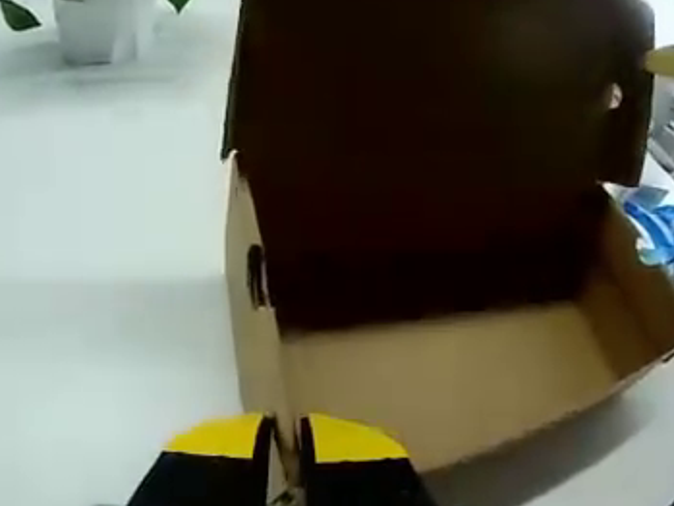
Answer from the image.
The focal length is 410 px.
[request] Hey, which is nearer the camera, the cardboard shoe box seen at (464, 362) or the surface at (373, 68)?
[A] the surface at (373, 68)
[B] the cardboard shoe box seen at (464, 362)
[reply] A
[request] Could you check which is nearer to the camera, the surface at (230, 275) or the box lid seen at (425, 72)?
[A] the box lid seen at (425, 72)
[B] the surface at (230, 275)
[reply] A
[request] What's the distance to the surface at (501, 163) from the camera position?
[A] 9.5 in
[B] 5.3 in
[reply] A
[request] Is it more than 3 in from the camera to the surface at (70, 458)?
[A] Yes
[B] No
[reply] A
